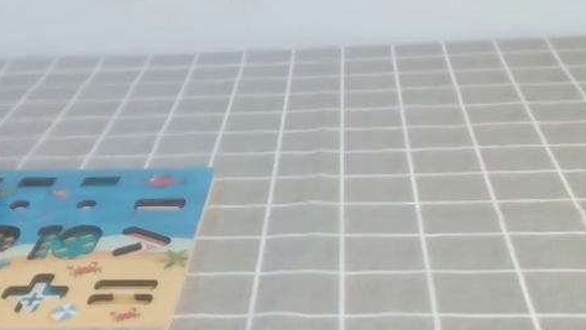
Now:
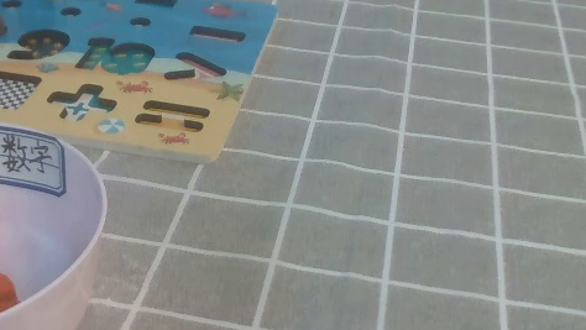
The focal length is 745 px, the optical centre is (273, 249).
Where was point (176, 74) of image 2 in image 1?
[123, 250]
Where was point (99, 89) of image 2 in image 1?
[51, 277]
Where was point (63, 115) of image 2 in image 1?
[18, 309]
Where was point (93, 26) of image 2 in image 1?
[41, 215]
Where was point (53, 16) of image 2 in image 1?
[3, 212]
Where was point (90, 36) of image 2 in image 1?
[40, 225]
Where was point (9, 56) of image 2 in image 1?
out of view
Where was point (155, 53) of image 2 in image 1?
[102, 232]
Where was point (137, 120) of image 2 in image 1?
[89, 302]
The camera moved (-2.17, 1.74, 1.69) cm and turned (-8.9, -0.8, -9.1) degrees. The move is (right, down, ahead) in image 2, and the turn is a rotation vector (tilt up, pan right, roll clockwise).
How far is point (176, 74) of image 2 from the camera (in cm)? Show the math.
Match in image 1: (123, 250)
Lens distortion: small
With the camera's turn undone = (123, 250) rotated by (8.9, 0.8, 9.1) degrees = (143, 111)
Parallax in y = 111 − 74 = 37 px
Pixels from centre = 111 − 249 = -138 px
Depth = (focal length × move down − pixels from centre × move ahead) ÷ parallax = (745 × 1.74 − (-138) × 1.69) ÷ 37 = (1296.3 − (-233.22)) ÷ 37 = 1529.52 ÷ 37 = 41.3 cm
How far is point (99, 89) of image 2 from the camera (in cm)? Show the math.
Match in image 1: (51, 277)
Lens distortion: small
With the camera's turn undone = (51, 277) rotated by (8.9, 0.8, 9.1) degrees = (68, 126)
Parallax in y = 126 − 89 = 37 px
Pixels from centre = 126 − 249 = -123 px
Depth = (focal length × move down − pixels from centre × move ahead) ÷ parallax = (745 × 1.74 − (-123) × 1.69) ÷ 37 = (1296.3 − (-207.87)) ÷ 37 = 1504.17 ÷ 37 = 40.7 cm
